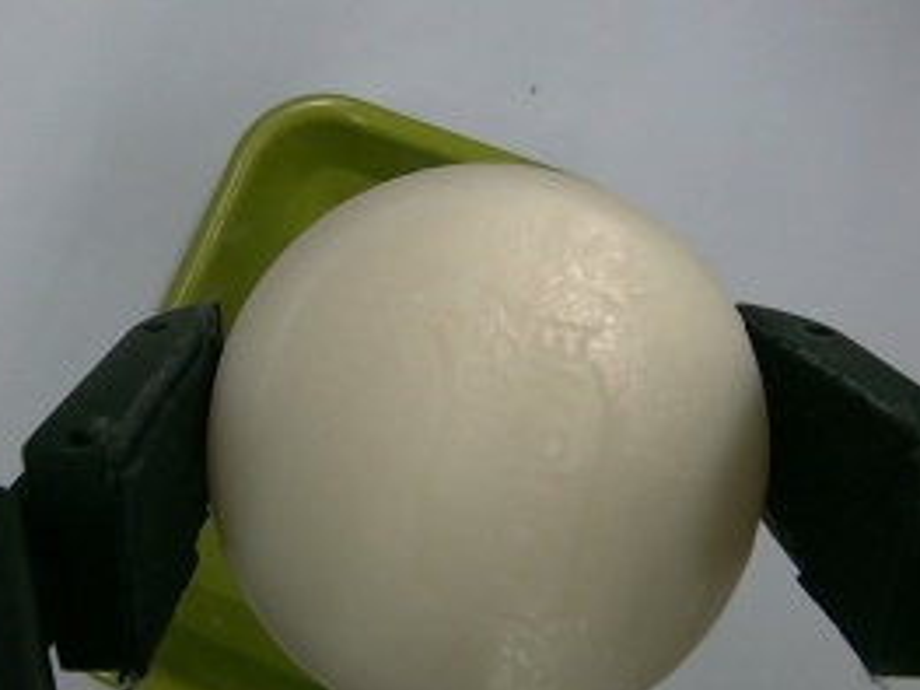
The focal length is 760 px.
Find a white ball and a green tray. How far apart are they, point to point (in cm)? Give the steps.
White ball: pixel (487, 467), depth ≈ 7.5 cm
Green tray: pixel (330, 145), depth ≈ 18.0 cm
Offset in the image plane ≈ 6.0 cm
Depth offset = 18.0 - 7.5 = 10.5 cm
Distance = √(offset in the image plane² + depth offset²) = √(6.0² + 10.5²) = 12.1 cm
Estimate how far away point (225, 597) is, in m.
0.173
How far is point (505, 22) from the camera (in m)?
0.213
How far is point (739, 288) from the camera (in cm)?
19.5
